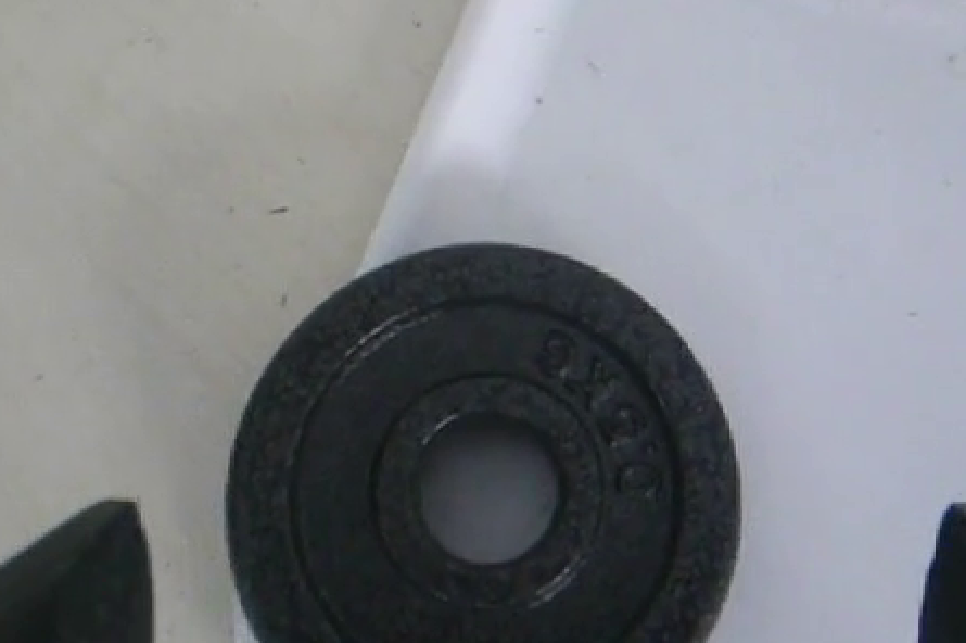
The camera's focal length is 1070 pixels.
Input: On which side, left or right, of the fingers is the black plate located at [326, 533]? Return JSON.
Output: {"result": "left"}
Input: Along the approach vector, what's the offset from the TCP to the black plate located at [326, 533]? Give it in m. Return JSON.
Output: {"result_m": 0.059}
